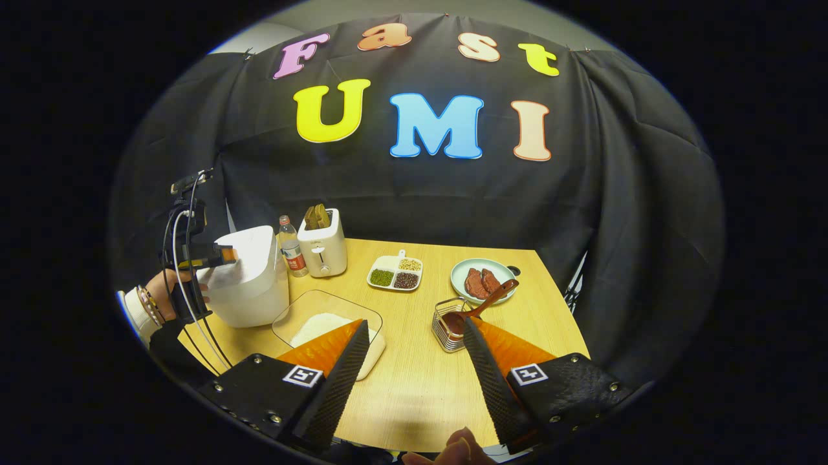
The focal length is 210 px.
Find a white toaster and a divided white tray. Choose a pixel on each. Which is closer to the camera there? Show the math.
White toaster: pixel (320, 241), depth: about 53.5 cm
Divided white tray: pixel (386, 263), depth: about 65.9 cm
Depths: 53.5 < 65.9
Closer to the camera: white toaster
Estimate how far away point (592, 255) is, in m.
0.68
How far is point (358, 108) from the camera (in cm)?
61.7
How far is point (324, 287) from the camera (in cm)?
56.2
